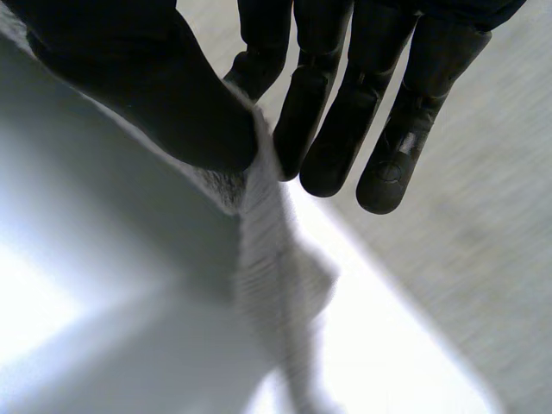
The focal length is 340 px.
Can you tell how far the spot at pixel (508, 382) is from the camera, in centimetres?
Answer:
56 centimetres or so.
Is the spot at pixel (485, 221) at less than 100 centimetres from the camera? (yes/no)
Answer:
yes
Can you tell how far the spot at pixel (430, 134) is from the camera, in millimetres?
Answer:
Roughly 560 millimetres from the viewpoint.
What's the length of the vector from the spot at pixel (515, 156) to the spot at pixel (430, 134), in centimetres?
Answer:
Straight line: 12 centimetres.
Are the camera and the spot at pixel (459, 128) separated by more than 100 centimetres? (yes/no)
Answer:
no
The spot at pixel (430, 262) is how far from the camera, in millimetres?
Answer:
That's 591 millimetres.
